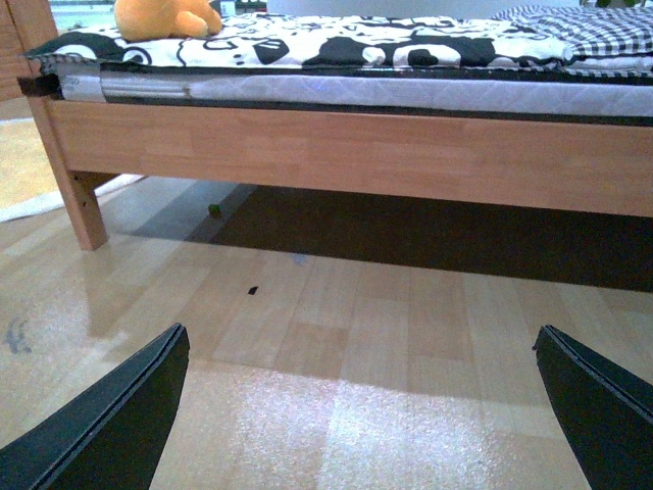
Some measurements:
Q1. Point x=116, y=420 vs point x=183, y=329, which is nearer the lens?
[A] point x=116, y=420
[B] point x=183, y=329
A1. A

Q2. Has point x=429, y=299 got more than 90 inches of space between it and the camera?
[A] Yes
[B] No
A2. B

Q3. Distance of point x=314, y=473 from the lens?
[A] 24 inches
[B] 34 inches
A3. A

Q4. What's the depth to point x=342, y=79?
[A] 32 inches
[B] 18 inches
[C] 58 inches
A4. A

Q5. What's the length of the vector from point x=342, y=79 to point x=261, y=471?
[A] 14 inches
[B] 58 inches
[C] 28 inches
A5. C

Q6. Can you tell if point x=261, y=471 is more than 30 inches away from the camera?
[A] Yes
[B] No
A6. B

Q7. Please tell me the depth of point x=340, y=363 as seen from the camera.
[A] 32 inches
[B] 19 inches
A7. A

